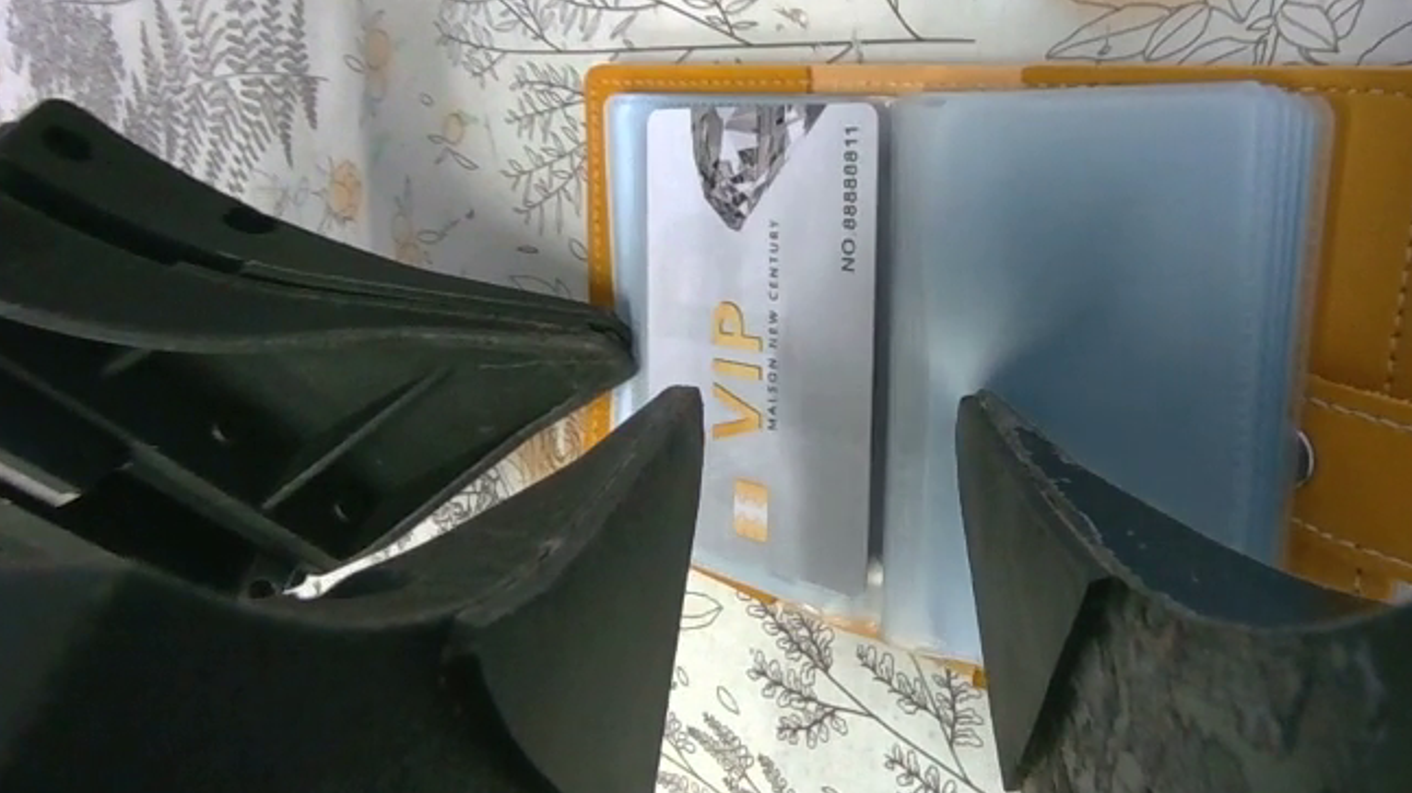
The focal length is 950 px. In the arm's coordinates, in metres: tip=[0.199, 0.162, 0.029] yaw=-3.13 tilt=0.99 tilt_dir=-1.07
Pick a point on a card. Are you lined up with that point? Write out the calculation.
Card: pixel (757, 164)
Going straight down, the gripper lands at: (875, 399)
Gap right in the picture ≈ -0.024 m
Gap up in the picture ≈ 0.040 m
Picture right, in the arm's axes = (cos(yaw), sin(yaw)) = (cos(-3.13), sin(-3.13)) = (-1.000, -0.012)
Picture up, in the arm's axes = (-sin(yaw), cos(yaw)) = (0.012, -1.000)
Move = gap right * picture right + gap up * picture up = -0.024 * (-1.000, -0.012) + 0.040 * (0.012, -1.000) = (0.024, -0.040) m
Target = tip + move = (0.199, 0.162) + (0.024, -0.040) = (0.223, 0.122) m
Length of the move = sqrt(0.024^2 + (-0.040)^2) = 0.047 m
Lined up (within 0.02 m)? 0.047 >= 0.02, so no
